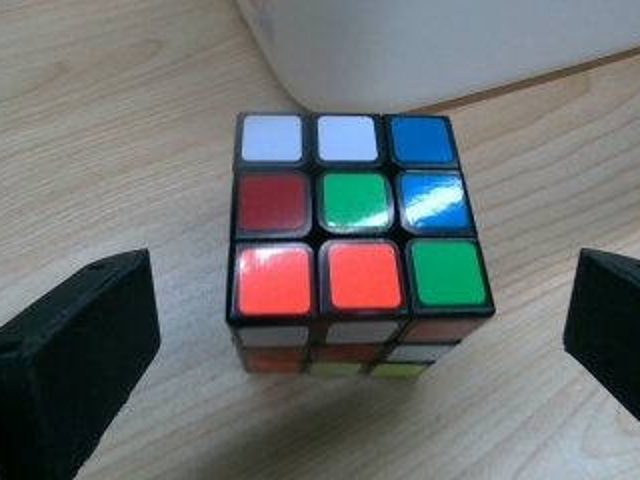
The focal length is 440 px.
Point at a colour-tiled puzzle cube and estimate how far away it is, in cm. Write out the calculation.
Pixel: (361, 295)
Edge pixels: (231, 245), (479, 245)
Size in pixels = 479 − 231 = 248 px
True size ≈ 5.5 cm
Depth = focal length × true size / size in pixels = 440 × 5.5 / 248 = 9.8 cm
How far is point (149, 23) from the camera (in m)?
0.209
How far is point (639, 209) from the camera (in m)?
0.176
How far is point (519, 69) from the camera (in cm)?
17.4
